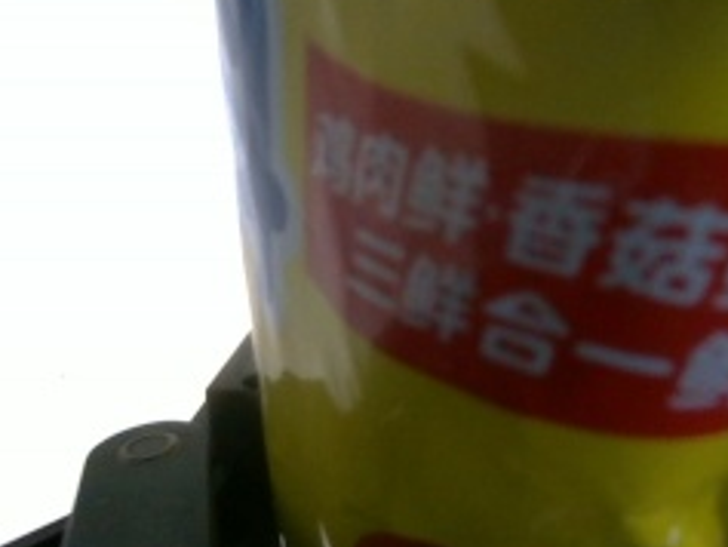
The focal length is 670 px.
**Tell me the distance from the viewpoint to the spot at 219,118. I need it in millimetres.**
around 347 millimetres

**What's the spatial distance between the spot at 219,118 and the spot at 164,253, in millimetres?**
around 74 millimetres

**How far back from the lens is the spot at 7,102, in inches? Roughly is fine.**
around 9 inches

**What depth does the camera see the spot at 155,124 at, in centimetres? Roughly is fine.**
around 30 centimetres

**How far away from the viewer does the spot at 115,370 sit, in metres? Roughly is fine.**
around 0.31 metres

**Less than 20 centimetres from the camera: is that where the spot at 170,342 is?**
no

